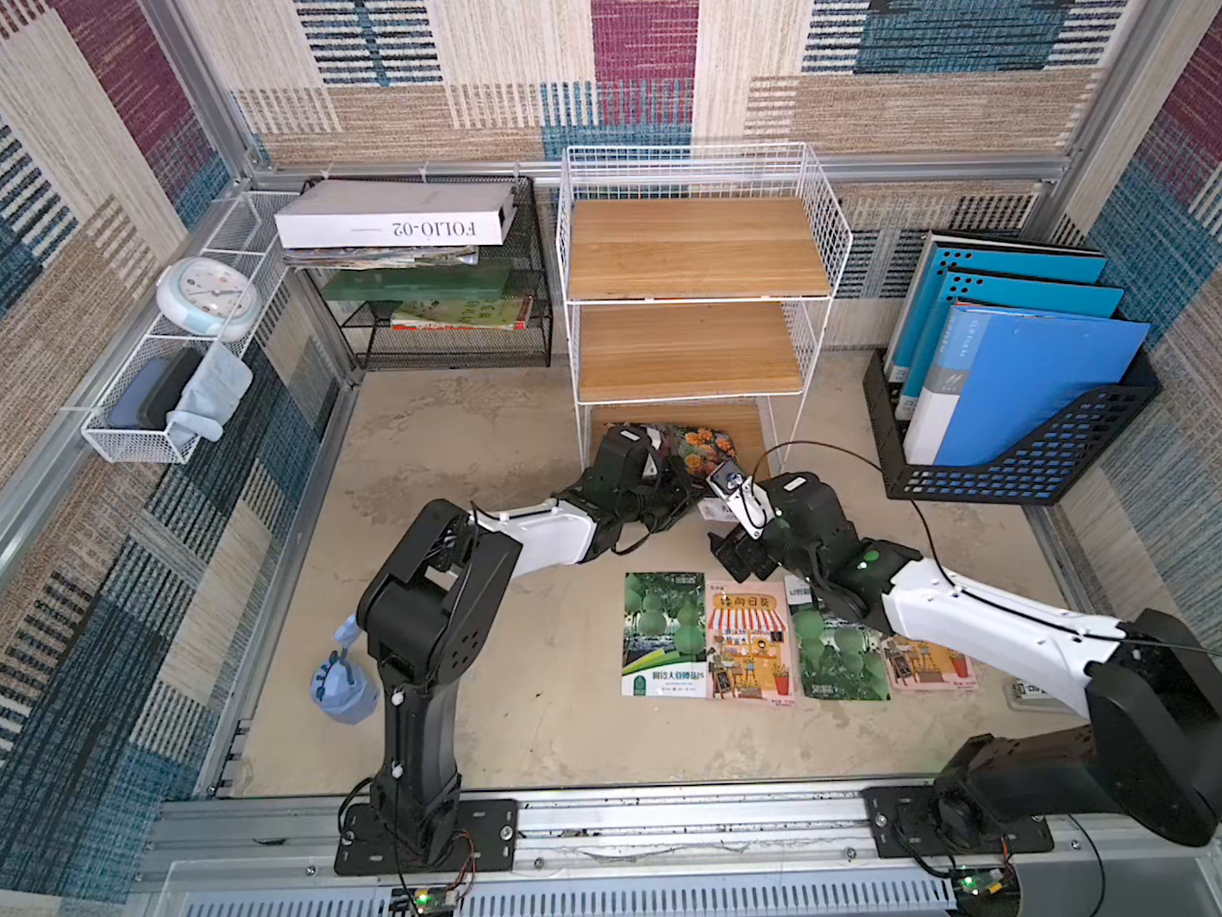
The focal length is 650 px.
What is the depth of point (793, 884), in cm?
72.1
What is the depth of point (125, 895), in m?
0.718
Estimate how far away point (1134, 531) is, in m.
0.886
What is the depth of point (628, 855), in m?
0.740
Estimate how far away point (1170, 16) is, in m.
0.796
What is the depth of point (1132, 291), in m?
0.877
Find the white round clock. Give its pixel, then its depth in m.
(208, 297), 0.760 m
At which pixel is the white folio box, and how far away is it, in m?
(412, 214), 0.807 m
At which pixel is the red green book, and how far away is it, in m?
(491, 313), 1.028 m
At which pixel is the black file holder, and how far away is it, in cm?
(1042, 462), 94.0 cm
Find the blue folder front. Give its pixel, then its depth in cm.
(999, 379), 88.9 cm
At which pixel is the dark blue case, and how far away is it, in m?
(154, 388), 0.665 m
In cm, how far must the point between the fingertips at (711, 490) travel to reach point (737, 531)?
17.1
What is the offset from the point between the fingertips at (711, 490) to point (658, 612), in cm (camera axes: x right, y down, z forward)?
-7.7, 16.8, -3.2
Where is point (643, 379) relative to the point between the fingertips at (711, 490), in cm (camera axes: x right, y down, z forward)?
-9.8, -15.5, -7.6
